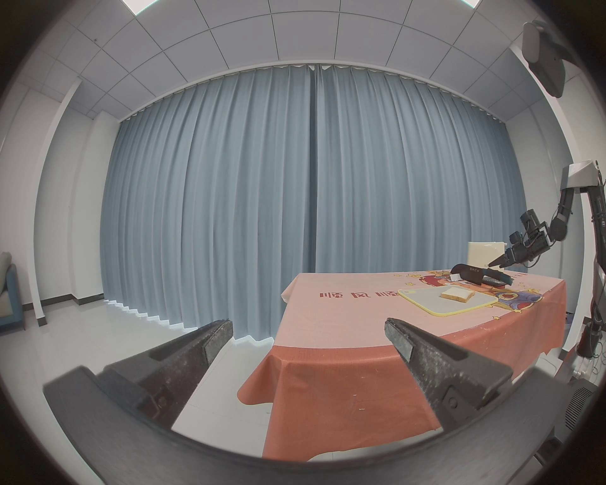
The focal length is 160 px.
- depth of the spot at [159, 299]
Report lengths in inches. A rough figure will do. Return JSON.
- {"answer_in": 52}
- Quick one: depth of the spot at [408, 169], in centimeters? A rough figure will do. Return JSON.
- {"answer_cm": 121}
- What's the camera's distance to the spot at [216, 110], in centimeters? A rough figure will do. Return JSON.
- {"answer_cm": 129}
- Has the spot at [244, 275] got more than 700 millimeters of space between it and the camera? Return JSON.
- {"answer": true}
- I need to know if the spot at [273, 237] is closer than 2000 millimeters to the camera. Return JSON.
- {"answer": true}
